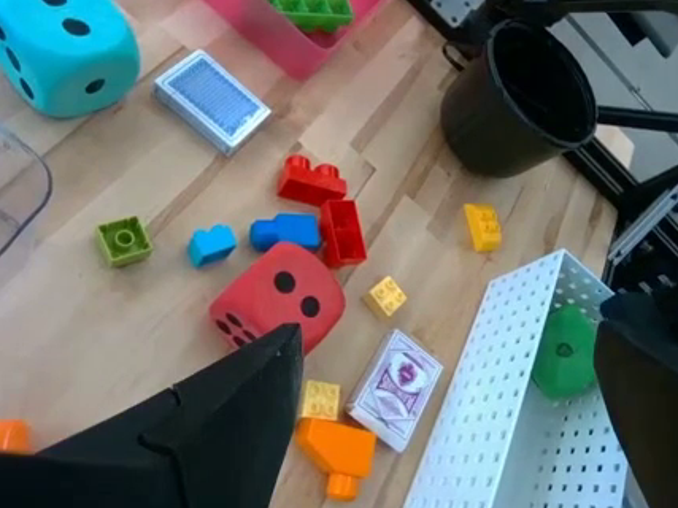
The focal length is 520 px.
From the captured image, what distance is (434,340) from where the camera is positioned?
1.809 feet

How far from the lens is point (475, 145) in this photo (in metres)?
0.615

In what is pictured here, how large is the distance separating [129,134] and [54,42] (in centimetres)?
9.9

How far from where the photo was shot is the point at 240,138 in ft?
1.678

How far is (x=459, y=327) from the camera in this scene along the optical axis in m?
0.572

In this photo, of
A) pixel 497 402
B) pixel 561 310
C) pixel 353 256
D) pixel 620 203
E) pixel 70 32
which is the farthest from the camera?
pixel 620 203

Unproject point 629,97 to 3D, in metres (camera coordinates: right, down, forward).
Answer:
(1.587, -0.858, 2.618)

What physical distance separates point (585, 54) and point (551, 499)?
266.7 centimetres

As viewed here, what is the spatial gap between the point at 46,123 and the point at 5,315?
0.536ft

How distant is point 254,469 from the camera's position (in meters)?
0.083

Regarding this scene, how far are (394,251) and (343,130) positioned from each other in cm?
15.2

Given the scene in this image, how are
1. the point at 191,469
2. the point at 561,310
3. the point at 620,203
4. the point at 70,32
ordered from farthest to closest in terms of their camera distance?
1. the point at 620,203
2. the point at 561,310
3. the point at 70,32
4. the point at 191,469

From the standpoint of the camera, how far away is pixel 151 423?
2.66 inches

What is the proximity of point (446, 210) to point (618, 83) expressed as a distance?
258.3cm

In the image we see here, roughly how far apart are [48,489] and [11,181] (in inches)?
18.02

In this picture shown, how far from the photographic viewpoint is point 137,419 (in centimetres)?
6.9

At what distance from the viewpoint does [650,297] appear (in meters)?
0.402

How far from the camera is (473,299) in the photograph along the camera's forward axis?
0.594 m

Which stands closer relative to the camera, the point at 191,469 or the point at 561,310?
the point at 191,469

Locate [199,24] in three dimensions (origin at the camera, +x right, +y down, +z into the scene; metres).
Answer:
(-0.144, -0.240, 0.559)

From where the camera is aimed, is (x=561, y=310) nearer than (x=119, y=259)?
No

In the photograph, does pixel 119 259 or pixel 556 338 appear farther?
pixel 556 338

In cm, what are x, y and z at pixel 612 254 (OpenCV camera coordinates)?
(41.8, 0.1, 74.0)
